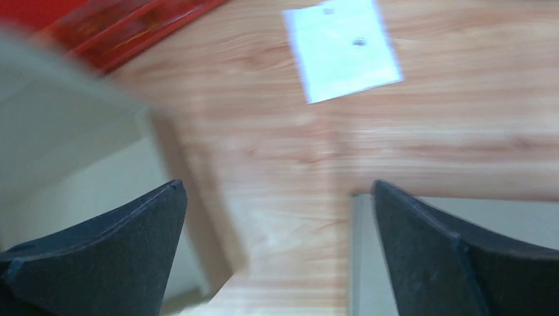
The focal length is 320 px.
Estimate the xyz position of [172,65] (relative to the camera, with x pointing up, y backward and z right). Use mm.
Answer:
(108, -367, -124)

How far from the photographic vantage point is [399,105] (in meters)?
0.323

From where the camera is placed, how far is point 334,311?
1.027 feet

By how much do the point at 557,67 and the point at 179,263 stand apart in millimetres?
426

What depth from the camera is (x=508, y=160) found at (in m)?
0.302

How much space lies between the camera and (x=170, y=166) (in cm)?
33.7

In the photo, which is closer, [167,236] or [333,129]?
[167,236]

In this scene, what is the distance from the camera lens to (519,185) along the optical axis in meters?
0.298

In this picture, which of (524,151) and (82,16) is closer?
(82,16)

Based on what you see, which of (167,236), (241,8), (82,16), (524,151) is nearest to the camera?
(167,236)

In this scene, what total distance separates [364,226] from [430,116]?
12.8cm

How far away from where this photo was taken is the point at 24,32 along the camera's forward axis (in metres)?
0.262

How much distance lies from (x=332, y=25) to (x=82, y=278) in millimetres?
331

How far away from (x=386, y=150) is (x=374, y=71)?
0.275 ft

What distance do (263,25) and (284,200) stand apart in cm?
19.5

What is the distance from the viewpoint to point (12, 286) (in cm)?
5.5

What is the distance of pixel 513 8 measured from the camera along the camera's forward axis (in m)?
0.314

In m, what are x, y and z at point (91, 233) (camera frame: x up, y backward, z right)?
(-0.020, -0.087, -0.051)

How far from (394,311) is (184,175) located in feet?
0.820

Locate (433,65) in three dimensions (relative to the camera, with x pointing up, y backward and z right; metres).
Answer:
(0.094, -0.321, 0.157)

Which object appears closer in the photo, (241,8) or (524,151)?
(524,151)

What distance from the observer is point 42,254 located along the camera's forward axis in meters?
0.066

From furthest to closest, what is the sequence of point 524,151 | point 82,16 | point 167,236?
point 524,151 > point 82,16 > point 167,236
